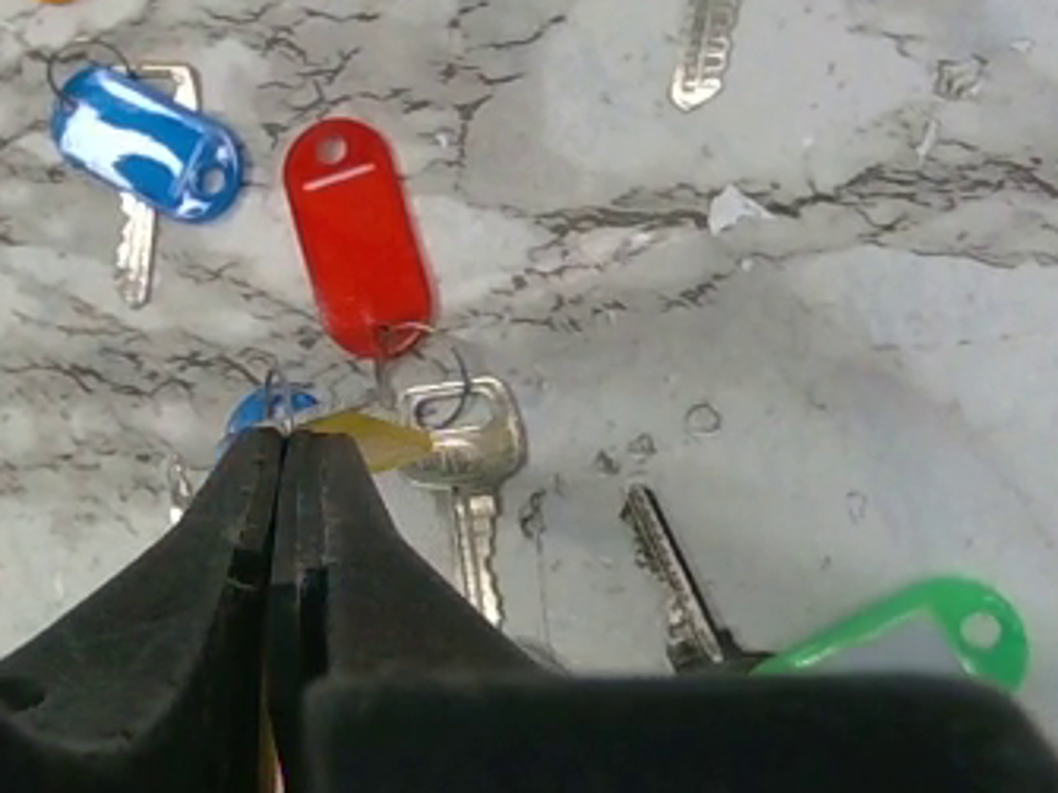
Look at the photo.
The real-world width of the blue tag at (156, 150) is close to 2.0 centimetres.
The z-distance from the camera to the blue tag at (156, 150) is 26.2 centimetres.
